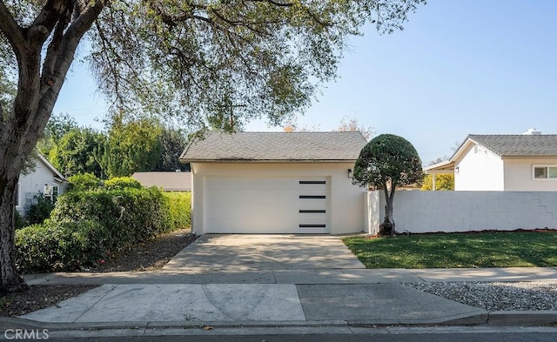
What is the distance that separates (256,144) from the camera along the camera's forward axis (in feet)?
58.4

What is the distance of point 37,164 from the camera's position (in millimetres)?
24297

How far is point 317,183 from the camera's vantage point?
16328 millimetres

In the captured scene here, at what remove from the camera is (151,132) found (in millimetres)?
14078

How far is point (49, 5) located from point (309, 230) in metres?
11.5

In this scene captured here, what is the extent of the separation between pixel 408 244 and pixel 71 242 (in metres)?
8.71

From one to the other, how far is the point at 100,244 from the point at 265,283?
4655mm

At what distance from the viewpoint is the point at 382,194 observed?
1442 cm

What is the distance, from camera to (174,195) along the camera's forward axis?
848 inches

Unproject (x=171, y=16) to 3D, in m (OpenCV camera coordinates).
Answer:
(-2.59, -3.74, 10.16)

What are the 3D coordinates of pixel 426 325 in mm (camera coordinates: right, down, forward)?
(2109, 2214, 5984)

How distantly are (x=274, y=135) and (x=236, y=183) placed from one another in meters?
3.90

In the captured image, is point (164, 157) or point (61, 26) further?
point (164, 157)

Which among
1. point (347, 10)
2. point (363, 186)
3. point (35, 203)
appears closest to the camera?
point (347, 10)

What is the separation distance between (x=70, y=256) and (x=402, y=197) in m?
10.3

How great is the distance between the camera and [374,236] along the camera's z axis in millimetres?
14125

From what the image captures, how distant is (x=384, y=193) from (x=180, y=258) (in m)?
7.18

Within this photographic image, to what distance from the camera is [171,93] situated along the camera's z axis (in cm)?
1288

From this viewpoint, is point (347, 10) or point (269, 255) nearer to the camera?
point (347, 10)

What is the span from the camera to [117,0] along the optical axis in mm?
8805

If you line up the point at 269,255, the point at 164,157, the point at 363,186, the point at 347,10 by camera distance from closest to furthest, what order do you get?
the point at 347,10, the point at 269,255, the point at 363,186, the point at 164,157

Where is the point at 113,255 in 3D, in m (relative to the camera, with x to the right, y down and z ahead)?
(-4.45, 2.28, 11.29)

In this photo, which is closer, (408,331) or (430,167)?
(408,331)
